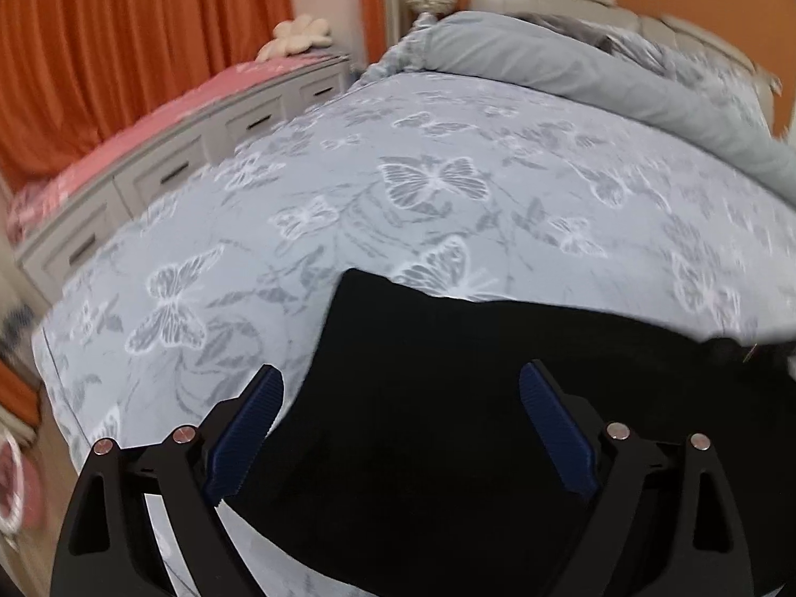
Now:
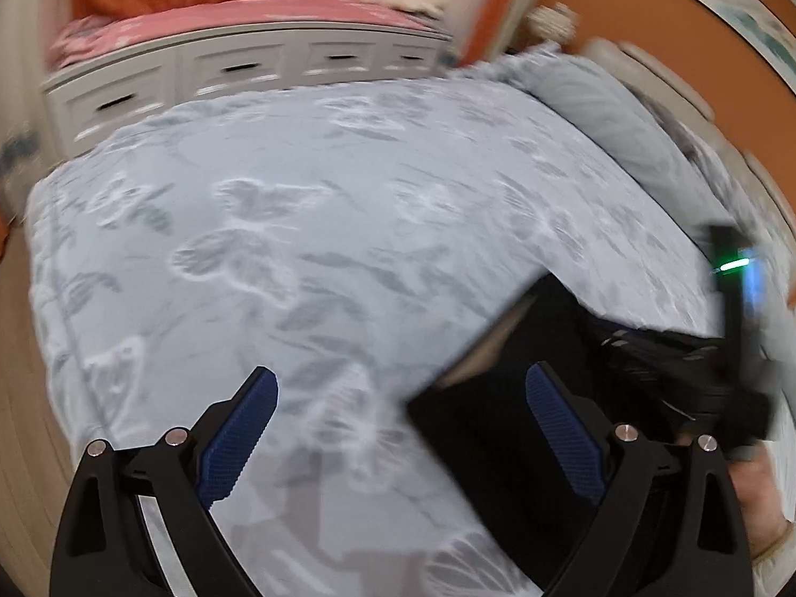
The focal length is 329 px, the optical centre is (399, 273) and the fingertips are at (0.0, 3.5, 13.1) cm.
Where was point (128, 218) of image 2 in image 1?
[97, 331]
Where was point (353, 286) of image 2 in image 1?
[246, 312]
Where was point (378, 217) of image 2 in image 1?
[262, 249]
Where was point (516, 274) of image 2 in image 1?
[399, 239]
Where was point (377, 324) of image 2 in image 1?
[267, 334]
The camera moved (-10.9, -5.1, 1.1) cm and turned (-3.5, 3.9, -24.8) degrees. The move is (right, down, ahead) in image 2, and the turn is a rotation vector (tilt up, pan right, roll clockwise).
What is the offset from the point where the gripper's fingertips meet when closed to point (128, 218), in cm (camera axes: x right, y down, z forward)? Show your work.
In image 1: (97, 331)
Lens distortion: too large to triangulate
Estimated depth ≈ 20.1 cm
Right of the camera ≈ -22.5 cm
Down from the camera ≈ -4.6 cm
From the fingertips = (right, down, depth) - fingertips = (-22.5, -4.6, 20.1) - (0.0, 3.5, 13.1) = (-22.5, -8.1, 7.0) cm
Between the fingers? no
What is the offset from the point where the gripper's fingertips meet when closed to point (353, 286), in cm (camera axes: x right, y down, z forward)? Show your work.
In image 1: (246, 312)
Lens distortion: too large to triangulate
Estimated depth ≈ 22.8 cm
Right of the camera = (x - centre x) * depth / focal length = (353 - 399) * 22.8 / 329 = -3.2 cm
Down from the camera = (y - centre y) * depth / focal length = (286 - 273) * 22.8 / 329 = 0.9 cm
From the fingertips = (right, down, depth) - fingertips = (-3.2, 0.9, 22.8) - (0.0, 3.5, 13.1) = (-3.2, -2.6, 9.7) cm
Between the fingers? no
